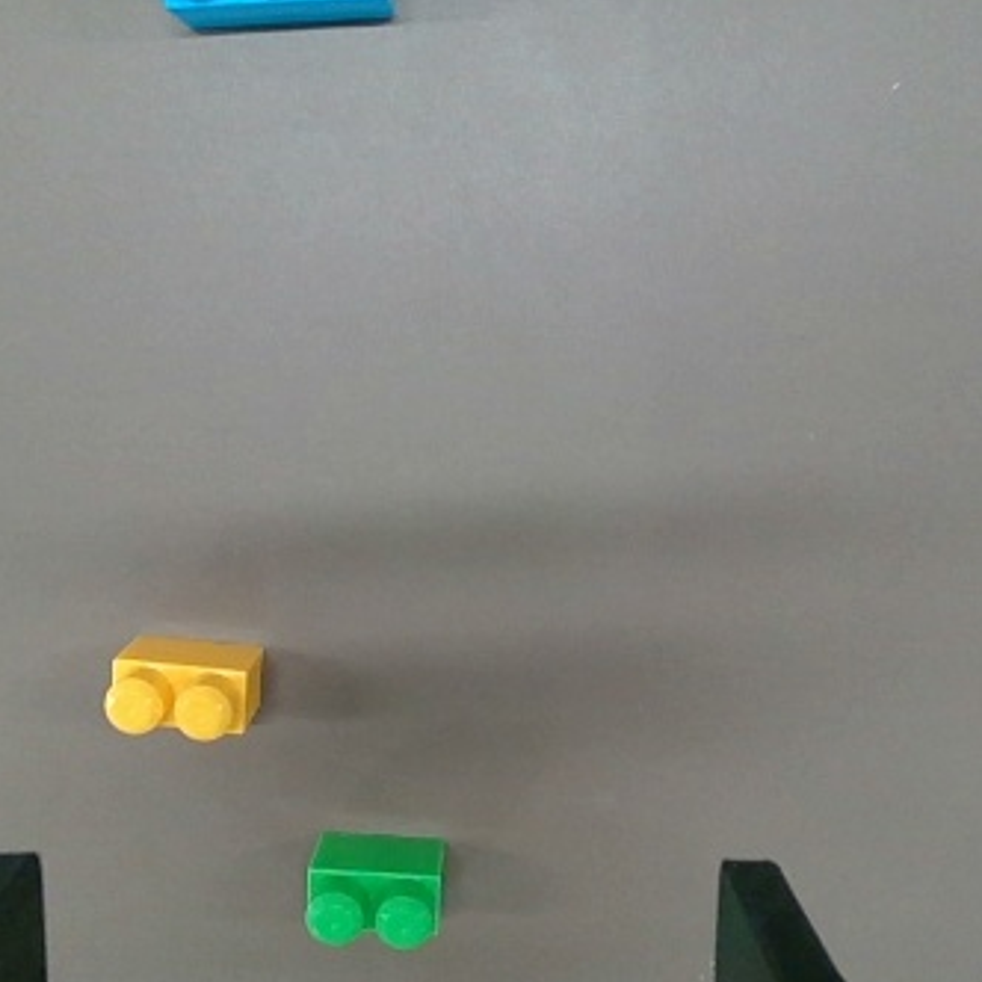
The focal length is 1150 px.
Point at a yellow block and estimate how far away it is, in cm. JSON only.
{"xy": [190, 684], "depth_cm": 51.6}
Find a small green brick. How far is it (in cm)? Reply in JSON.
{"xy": [368, 882], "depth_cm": 53.3}
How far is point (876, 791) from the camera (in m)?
0.558
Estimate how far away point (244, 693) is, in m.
0.520
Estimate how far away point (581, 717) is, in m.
0.557
